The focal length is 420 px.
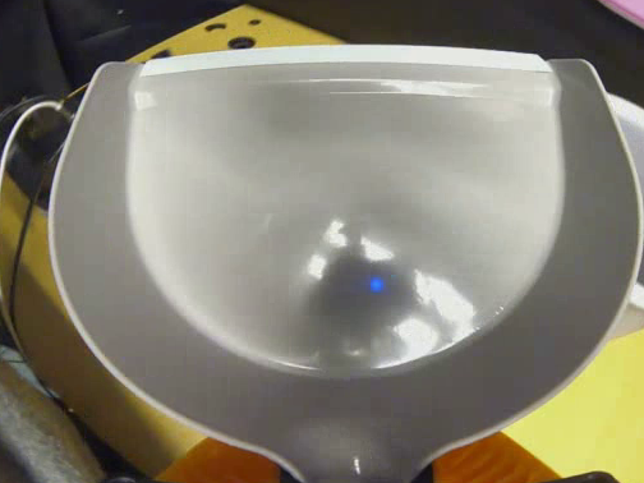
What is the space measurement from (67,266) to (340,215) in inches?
3.89

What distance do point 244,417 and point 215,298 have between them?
0.055 metres

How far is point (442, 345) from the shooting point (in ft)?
0.460

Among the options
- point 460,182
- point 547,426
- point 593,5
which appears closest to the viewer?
point 460,182

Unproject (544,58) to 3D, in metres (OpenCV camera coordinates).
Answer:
(0.301, -0.280, 0.443)

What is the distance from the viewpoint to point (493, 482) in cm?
7.4

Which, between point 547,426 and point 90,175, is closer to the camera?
point 90,175

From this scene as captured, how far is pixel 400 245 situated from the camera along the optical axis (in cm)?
15.0

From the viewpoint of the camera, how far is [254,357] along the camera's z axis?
0.143 meters

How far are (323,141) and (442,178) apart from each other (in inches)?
1.88

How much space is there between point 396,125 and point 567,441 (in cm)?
58.6

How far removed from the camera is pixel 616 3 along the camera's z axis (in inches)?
11.64

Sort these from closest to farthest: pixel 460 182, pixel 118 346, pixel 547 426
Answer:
1. pixel 118 346
2. pixel 460 182
3. pixel 547 426

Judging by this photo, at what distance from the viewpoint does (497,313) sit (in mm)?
139

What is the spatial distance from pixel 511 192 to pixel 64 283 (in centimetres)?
15.8

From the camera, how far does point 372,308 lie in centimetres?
14.7

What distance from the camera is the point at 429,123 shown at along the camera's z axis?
143mm

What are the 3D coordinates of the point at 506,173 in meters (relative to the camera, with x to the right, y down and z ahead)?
(0.071, -0.029, 0.143)

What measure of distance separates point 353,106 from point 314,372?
0.364 ft

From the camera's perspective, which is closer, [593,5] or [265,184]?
[265,184]

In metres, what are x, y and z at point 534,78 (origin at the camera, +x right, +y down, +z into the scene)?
(0.084, -0.073, 0.135)

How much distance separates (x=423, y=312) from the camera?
14.5 centimetres

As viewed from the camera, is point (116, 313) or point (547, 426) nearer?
point (116, 313)
